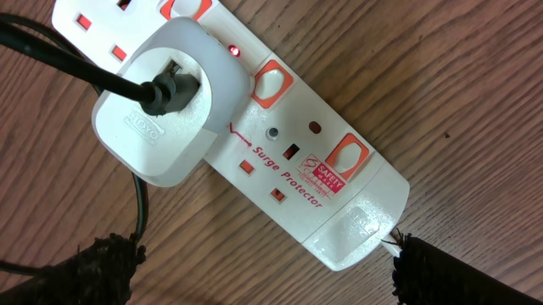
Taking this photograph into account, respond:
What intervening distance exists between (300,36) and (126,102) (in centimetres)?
9.4

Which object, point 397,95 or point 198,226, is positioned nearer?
point 397,95

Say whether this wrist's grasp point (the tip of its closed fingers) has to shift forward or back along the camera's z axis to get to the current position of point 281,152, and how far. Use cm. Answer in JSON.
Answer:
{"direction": "forward", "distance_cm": 4.4}

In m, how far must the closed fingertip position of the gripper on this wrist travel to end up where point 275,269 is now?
0.104

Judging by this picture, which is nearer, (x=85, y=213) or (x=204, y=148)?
(x=204, y=148)

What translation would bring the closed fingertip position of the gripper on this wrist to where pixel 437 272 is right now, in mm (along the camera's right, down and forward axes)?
(47, -1, -19)

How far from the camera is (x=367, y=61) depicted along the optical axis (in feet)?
0.488

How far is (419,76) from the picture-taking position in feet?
0.488

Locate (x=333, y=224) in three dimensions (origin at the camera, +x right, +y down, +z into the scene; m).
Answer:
(0.034, 0.039, 0.146)

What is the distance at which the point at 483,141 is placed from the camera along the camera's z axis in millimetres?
154

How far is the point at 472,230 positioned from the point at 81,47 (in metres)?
0.244

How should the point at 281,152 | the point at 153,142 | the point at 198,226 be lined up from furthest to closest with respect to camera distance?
the point at 198,226
the point at 281,152
the point at 153,142

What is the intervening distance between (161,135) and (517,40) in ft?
0.595

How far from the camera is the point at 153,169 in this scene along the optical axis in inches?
4.56

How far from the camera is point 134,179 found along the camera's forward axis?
17.9 cm

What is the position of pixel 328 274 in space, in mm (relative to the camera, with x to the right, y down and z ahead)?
(40, 83, 186)

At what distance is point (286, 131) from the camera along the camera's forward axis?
137 mm

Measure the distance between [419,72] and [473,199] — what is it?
0.084 meters

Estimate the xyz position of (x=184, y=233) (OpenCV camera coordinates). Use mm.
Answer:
(-58, 56, 187)

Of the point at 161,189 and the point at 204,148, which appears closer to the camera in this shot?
the point at 204,148

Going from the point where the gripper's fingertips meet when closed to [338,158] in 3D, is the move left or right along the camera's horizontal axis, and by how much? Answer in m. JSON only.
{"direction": "right", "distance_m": 0.035}

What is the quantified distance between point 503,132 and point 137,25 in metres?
0.202

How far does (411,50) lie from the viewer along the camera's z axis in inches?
5.74

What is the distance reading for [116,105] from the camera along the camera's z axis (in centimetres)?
10.9

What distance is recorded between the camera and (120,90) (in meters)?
0.070

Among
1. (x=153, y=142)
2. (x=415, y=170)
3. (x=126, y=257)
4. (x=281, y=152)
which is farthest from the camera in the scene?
(x=415, y=170)
